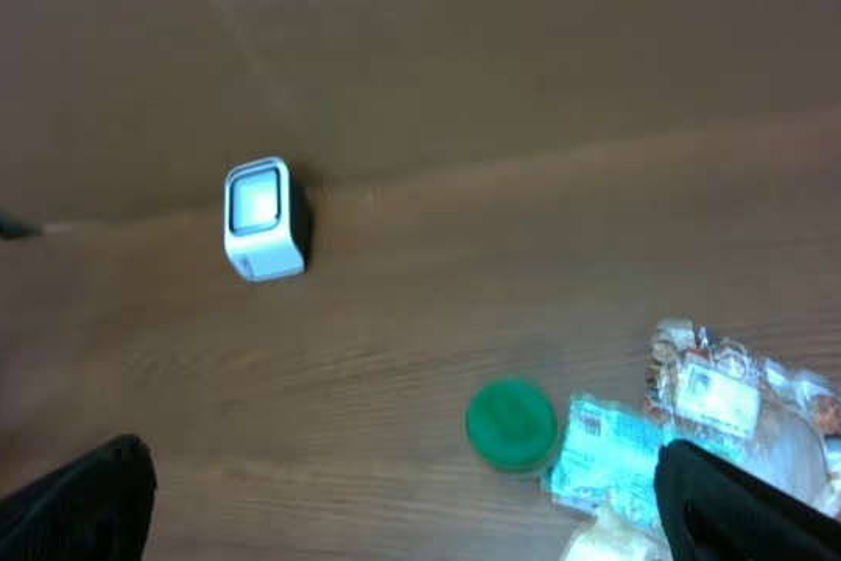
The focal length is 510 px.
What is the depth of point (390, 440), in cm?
47.5
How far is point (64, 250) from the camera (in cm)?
82.8
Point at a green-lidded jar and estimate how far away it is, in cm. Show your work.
Location: (511, 423)
Edge pixels: (513, 379), (513, 474)
Size in the image = 474 - 379 = 95 px
True size ≈ 6.7 cm
Distance from the camera = focal length * true size / size in the image = 510 * 6.7 / 95 = 36.0 cm
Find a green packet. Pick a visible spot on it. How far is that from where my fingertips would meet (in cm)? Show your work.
Where the fingertips would meet: at (415, 463), depth ≈ 9.5 cm
Green packet: at (601, 474), depth ≈ 35.7 cm
Forward = object depth - fingertip depth = 35.7 - 9.5 = 26.2 cm
Right of the fingertips ≈ 13.2 cm
Down from the fingertips ≈ 10.5 cm
Distance = sqrt(forward^2 + right^2 + down^2) = sqrt(26.2^2 + 13.2^2 + 10.5^2) = 31.2 cm
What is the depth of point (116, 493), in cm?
8.3
